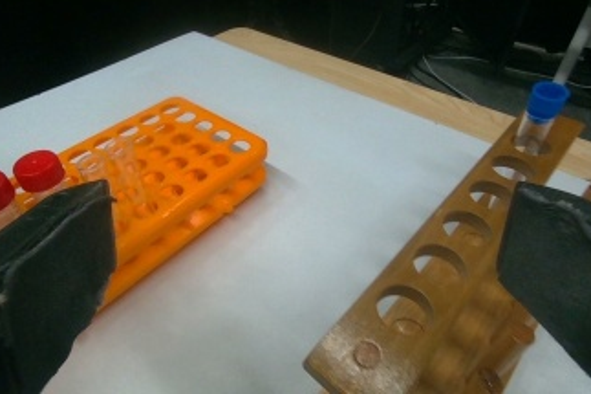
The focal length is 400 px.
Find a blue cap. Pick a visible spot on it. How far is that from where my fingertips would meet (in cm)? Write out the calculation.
Where the fingertips would meet: at (296, 196), depth ≈ 11.2 cm
Blue cap: at (549, 96), depth ≈ 21.8 cm
Forward = object depth - fingertip depth = 21.8 - 11.2 = 10.6 cm
Right of the fingertips ≈ 14.9 cm
Down from the fingertips ≈ -4.9 cm
Straight-line distance = sqrt(forward^2 + right^2 + down^2) = sqrt(10.6^2 + 14.9^2 + (-4.9)^2) = 18.9 cm
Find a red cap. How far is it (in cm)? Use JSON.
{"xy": [41, 173], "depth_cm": 18.6}
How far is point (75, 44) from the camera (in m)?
1.07
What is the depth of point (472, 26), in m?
1.76
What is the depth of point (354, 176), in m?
0.35
